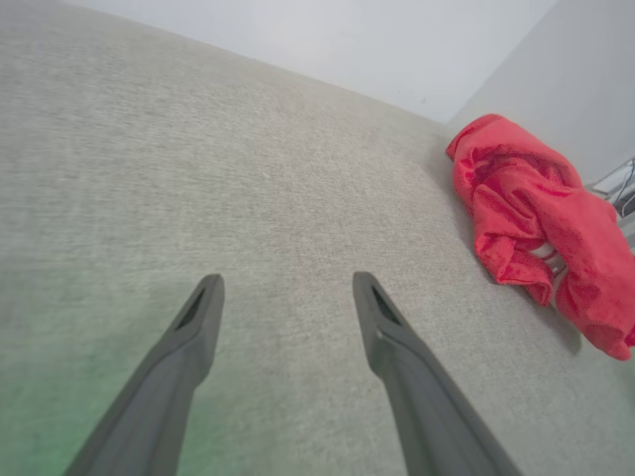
Operator: Could you estimate how far the garment at (553, 238) is from the camera in mm? No need to be exact. Say it as you would aloud.
Robot: Two hundred sixty-one millimetres
Operator: Pick the nearer of point (75, 265) and point (225, 94).
Robot: Point (75, 265)
Operator: From this vantage point, how far off is point (592, 357) in mm? No need to be exact. Say it as you would aloud.
Robot: Two hundred seventy-one millimetres
Operator: Checking: how far is point (26, 61) from my camera right now in mm? No need to be exact. Say it as you would aloud.
Robot: One hundred eighty-nine millimetres
